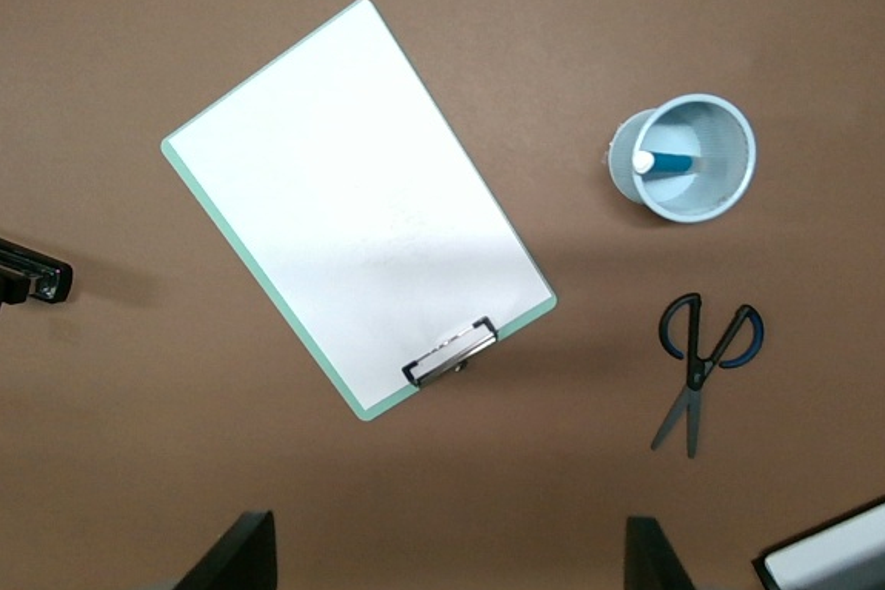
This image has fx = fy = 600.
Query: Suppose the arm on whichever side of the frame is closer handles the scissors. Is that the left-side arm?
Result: No.
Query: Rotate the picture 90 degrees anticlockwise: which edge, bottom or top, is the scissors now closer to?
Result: Top.
